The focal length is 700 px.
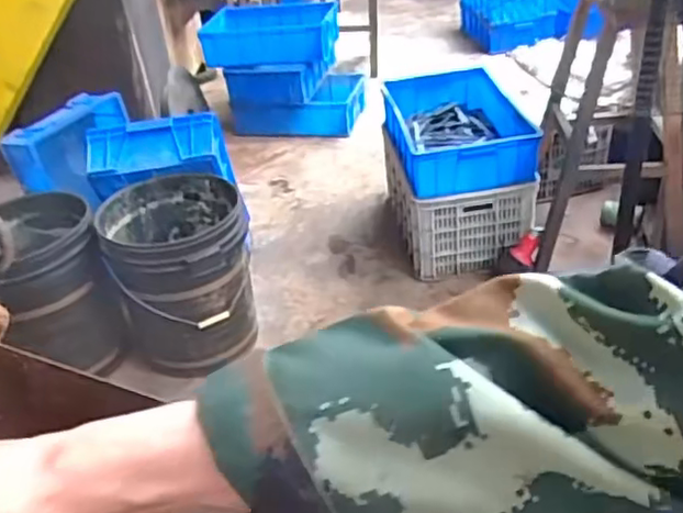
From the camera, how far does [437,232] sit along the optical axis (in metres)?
2.058

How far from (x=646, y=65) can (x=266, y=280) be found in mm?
1320

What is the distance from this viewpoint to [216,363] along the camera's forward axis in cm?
190.4

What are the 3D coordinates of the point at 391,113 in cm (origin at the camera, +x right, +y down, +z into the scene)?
(16.2, -46.2, 226.2)

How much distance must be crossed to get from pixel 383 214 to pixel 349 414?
2.282 metres

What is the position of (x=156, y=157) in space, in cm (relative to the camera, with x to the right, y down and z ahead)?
(-51.0, -27.2, 192.5)

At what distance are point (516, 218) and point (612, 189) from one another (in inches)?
22.64

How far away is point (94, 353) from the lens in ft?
6.203

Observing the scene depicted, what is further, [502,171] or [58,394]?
[502,171]

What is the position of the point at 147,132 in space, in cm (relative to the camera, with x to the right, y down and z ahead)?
(-54.4, -34.8, 196.2)

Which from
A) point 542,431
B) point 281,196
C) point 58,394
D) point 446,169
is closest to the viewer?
point 542,431

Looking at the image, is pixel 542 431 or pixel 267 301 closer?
pixel 542 431

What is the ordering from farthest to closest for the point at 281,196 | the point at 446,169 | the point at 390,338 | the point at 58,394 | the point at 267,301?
1. the point at 281,196
2. the point at 267,301
3. the point at 446,169
4. the point at 58,394
5. the point at 390,338

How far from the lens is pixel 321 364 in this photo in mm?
302

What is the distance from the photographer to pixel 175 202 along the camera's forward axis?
6.557 ft

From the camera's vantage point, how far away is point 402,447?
28.7cm

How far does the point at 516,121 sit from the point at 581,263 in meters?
0.526

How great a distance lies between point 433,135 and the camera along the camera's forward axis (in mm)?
2269

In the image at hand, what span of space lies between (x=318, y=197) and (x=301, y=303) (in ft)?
2.176

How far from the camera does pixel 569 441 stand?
0.274 metres

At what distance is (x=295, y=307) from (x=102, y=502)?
6.178 feet

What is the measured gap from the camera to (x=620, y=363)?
0.906 feet

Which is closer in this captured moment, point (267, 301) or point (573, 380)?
point (573, 380)
